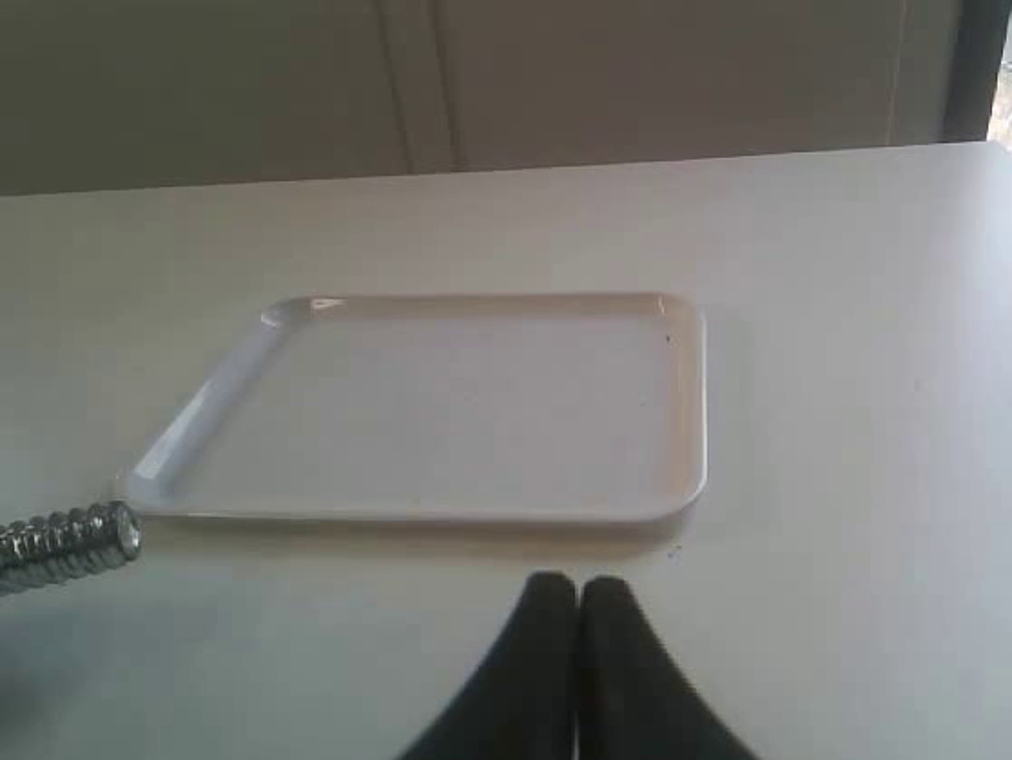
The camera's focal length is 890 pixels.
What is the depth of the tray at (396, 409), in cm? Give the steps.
Real size: about 26.9 cm
Edge pixels: (184, 409), (704, 409)
Apparent size = 704 - 184 = 520 px
Depth = focal length * real size / apparent size = 890 * 26.9 / 520 = 46.0 cm
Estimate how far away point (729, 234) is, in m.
0.594
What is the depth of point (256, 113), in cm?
73.1
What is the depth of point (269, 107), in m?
0.728
